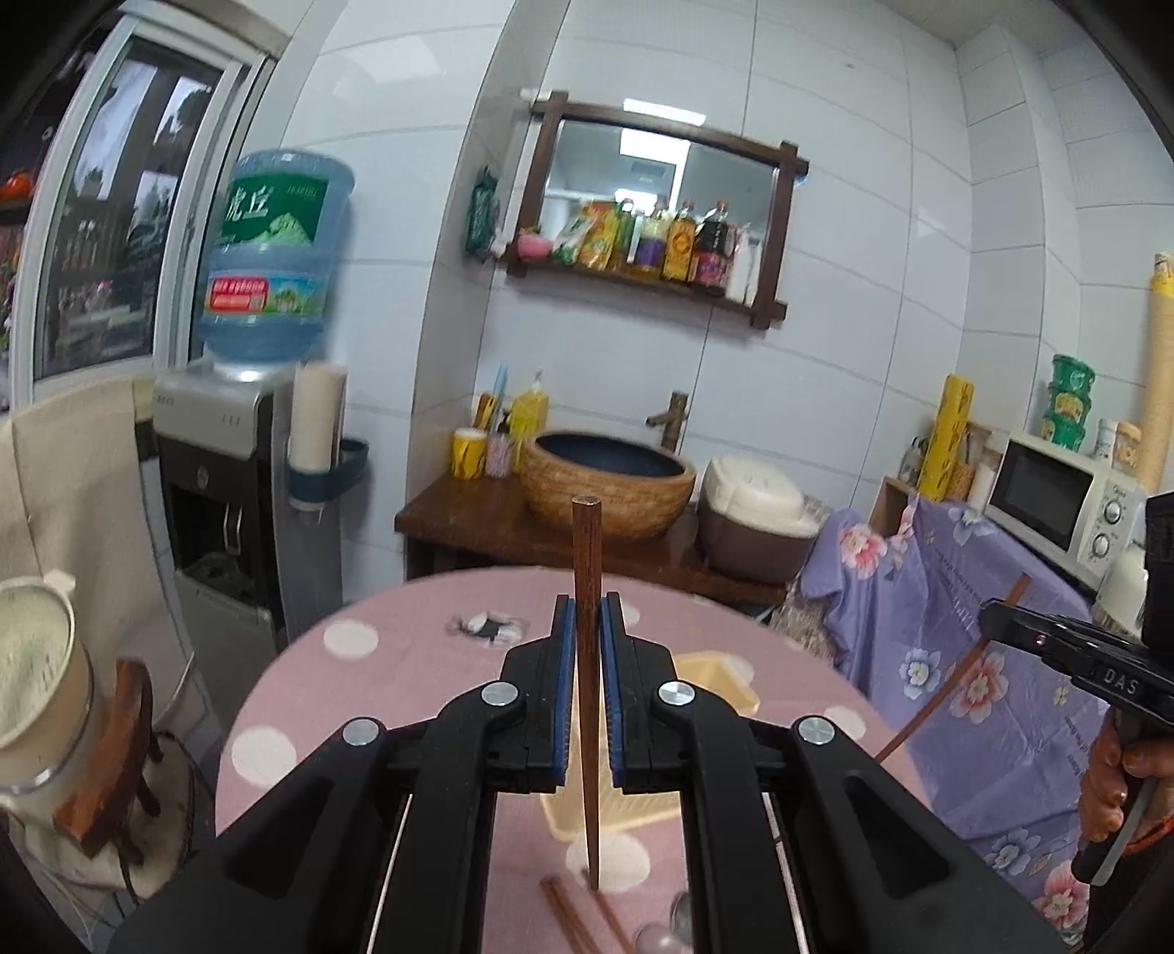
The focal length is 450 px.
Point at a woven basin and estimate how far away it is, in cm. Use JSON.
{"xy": [642, 485], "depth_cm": 81.8}
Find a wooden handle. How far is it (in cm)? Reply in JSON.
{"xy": [585, 508], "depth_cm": 10.4}
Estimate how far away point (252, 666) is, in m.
0.690
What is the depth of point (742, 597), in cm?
82.5
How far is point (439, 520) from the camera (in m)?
0.835
